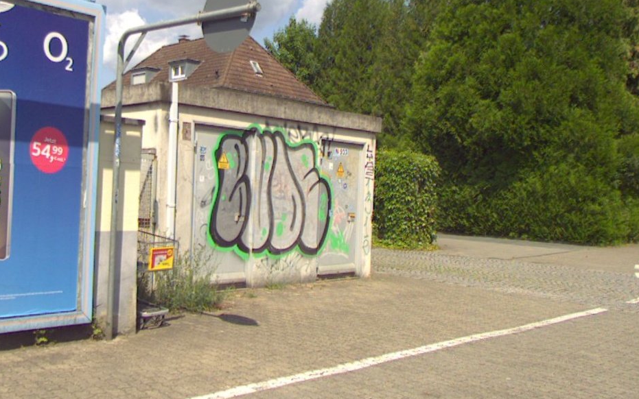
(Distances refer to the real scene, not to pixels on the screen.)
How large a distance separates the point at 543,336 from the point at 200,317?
12.5 feet

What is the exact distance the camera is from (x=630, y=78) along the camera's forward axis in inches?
1040

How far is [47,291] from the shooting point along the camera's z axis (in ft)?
18.9

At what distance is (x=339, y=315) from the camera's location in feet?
27.2

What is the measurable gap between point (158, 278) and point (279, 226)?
2377 mm

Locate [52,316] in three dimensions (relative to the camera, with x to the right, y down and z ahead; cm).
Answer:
(-236, 100, 572)

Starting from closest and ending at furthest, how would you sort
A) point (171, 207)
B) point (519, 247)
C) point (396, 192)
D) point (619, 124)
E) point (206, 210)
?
point (171, 207), point (206, 210), point (396, 192), point (519, 247), point (619, 124)

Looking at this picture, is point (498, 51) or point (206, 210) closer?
point (206, 210)

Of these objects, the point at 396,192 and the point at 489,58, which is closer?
the point at 396,192

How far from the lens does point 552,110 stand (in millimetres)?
24543

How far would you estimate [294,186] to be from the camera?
10.4 meters

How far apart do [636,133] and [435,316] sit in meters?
19.2

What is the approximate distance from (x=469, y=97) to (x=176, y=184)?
19.6m

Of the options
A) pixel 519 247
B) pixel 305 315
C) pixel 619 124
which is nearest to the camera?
pixel 305 315

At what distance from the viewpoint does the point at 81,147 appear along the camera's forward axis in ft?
19.4

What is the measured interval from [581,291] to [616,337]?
463cm

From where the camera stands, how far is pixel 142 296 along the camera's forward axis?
792 cm

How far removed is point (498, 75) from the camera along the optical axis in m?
25.3

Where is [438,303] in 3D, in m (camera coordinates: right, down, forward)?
(1.57, 1.37, 9.79)

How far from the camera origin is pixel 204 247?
8380 mm

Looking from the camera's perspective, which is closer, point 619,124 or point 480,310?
point 480,310

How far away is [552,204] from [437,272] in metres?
12.2

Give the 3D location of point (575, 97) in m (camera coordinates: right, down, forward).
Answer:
(8.50, -3.35, 25.52)
